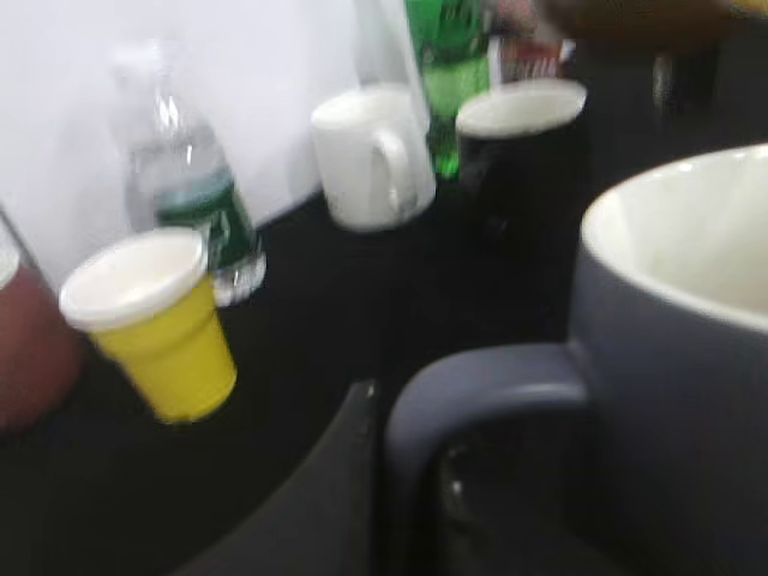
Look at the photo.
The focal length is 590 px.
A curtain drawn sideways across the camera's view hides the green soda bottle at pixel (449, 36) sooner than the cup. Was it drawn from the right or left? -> Right.
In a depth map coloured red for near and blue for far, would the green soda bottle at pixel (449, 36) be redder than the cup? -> No.
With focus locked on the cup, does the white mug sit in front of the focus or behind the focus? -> Behind the focus.
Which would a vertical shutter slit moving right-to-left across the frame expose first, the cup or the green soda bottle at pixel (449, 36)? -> The green soda bottle.
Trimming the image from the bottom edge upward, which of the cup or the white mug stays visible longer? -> The white mug.
